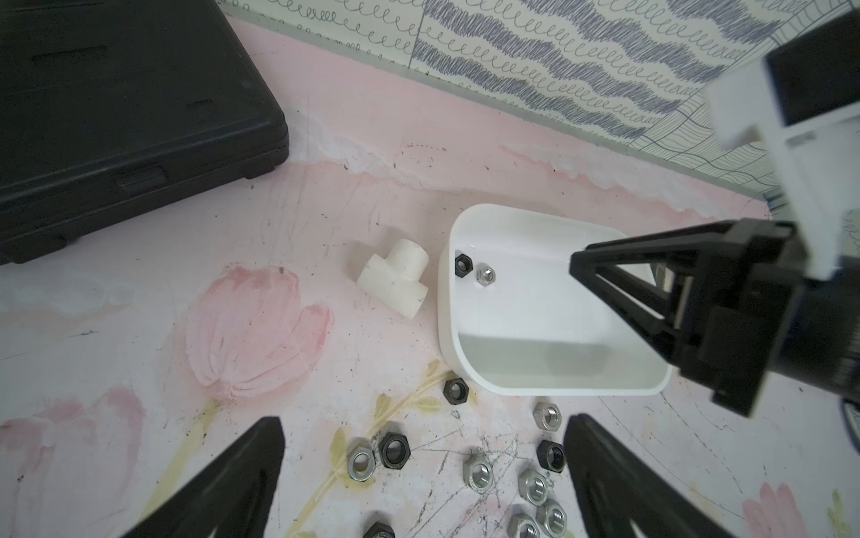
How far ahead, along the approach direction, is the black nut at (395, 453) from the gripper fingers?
9.6 cm

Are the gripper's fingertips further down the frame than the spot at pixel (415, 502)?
No

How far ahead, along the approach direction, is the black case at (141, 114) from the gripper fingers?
19.7 cm

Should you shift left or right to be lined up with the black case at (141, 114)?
Left

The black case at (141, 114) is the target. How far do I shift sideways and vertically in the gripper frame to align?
22.2 cm to the left, 7.9 cm up

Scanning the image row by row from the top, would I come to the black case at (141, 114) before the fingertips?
Yes

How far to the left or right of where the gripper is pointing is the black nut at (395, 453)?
2.5 cm to the left

